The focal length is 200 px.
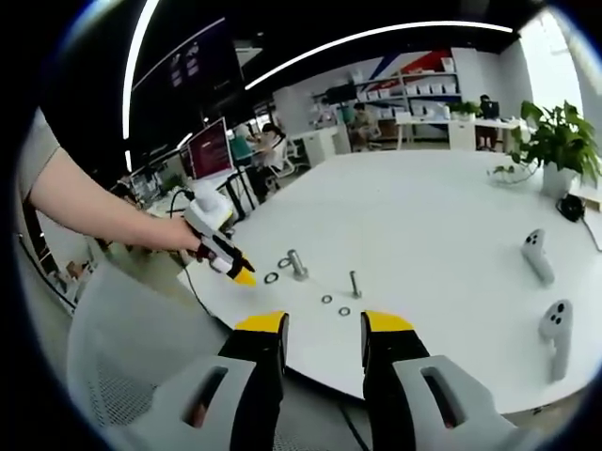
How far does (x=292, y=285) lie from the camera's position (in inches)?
15.50

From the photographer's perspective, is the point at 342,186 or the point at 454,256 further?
the point at 342,186

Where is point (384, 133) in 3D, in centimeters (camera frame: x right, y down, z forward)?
(177.5, -240.6, 462.2)

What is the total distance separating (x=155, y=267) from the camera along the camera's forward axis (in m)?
2.257

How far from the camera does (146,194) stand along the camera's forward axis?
3158mm

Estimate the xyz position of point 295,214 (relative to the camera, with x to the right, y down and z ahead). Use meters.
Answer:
(-0.069, -0.037, 0.671)

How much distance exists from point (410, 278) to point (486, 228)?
251 mm

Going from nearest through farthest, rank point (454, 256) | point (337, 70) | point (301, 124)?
point (454, 256) → point (337, 70) → point (301, 124)

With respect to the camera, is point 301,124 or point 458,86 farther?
point 301,124

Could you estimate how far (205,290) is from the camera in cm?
44.3

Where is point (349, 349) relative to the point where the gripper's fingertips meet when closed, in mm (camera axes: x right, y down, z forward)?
(36, 124, 117)

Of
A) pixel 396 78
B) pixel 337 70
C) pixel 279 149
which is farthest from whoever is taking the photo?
pixel 337 70

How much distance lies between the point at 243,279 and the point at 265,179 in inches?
106.74

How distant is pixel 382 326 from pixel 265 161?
3.002 meters

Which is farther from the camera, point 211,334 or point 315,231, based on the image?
point 315,231

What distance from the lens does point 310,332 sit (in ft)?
0.946

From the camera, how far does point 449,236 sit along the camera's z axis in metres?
0.373

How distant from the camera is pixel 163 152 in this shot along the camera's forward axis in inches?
158.67

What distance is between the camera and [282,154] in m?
2.793

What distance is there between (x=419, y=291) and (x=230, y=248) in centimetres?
34.7

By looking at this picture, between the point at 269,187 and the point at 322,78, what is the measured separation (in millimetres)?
4476

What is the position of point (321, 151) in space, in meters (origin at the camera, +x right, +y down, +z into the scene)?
(0.091, -1.403, 3.607)

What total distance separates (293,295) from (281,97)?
6.685 meters

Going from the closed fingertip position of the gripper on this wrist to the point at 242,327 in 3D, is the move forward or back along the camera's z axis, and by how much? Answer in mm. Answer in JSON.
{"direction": "back", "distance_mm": 45}

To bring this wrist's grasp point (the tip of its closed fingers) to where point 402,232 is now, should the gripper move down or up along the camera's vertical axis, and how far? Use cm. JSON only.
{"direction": "up", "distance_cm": 3.9}

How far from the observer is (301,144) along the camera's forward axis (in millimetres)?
3921

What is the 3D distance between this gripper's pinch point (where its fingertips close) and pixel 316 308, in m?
0.218
